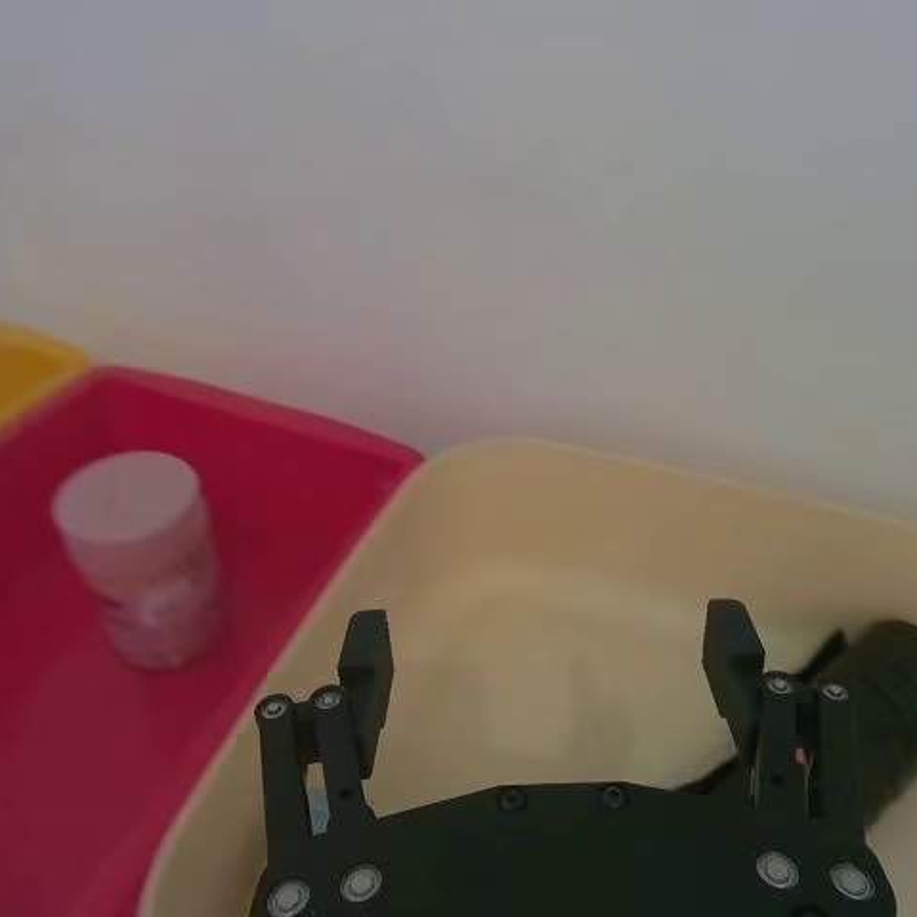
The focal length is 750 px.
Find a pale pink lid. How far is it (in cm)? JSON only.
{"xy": [127, 511], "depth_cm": 26.8}
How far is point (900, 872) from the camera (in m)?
0.270
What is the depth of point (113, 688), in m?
0.302
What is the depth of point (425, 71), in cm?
31.0
